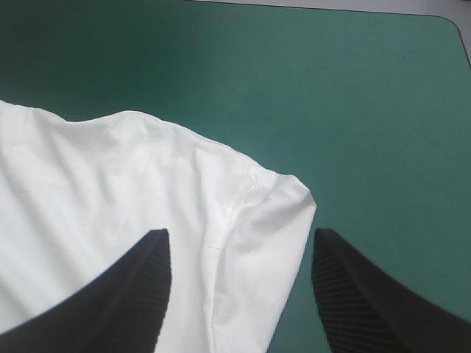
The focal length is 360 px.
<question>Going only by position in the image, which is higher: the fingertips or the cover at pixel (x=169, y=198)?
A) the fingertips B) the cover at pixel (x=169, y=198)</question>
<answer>B</answer>
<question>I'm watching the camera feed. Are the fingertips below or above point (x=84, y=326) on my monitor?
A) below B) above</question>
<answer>B</answer>
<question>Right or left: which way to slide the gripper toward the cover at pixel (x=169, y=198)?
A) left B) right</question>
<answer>A</answer>
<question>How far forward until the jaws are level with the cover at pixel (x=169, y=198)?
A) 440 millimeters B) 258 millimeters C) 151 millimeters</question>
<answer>B</answer>
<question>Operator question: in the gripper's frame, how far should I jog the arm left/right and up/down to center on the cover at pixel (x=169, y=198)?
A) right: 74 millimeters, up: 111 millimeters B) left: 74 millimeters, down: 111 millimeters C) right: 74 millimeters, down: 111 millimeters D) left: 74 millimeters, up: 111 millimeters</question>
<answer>B</answer>
